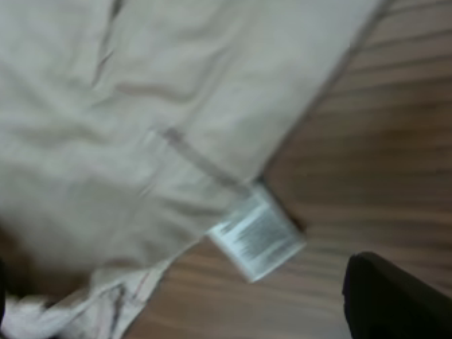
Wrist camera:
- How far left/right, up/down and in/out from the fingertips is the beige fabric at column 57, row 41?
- left 6.7 centimetres, then up 0.6 centimetres, then forward 17.1 centimetres
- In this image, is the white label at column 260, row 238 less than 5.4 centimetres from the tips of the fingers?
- no
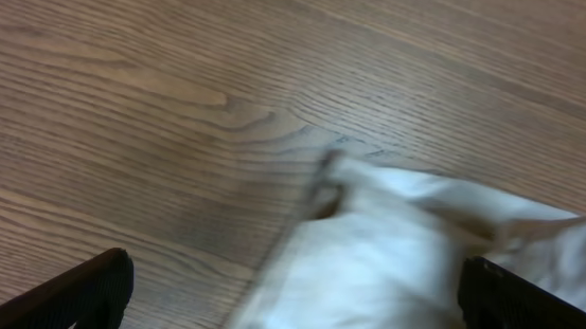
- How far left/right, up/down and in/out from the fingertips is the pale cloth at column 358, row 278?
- right 5.0 centimetres, then down 14.8 centimetres, then forward 13.5 centimetres
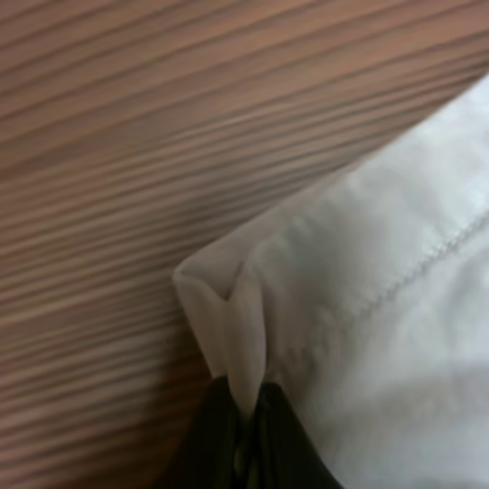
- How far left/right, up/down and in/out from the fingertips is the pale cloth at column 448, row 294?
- right 4.7 centimetres, then up 1.8 centimetres, then forward 1.5 centimetres
